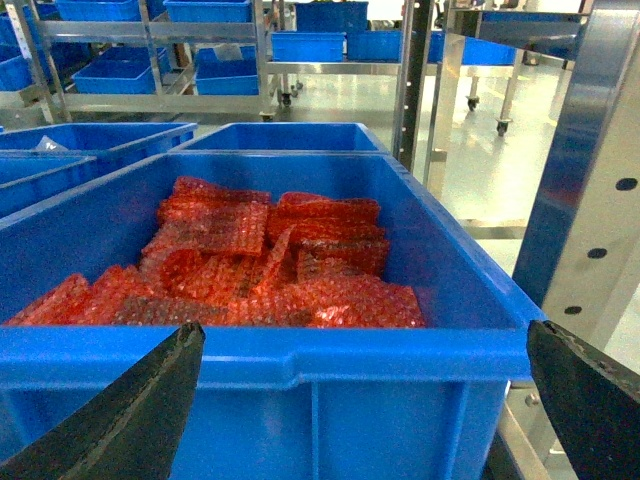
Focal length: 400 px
gripper centering move for the blue bin at 294,404: 24 millimetres left; 80 millimetres down
approach-axis distance from the gripper tips to the blue bin at 294,404: 43 millimetres
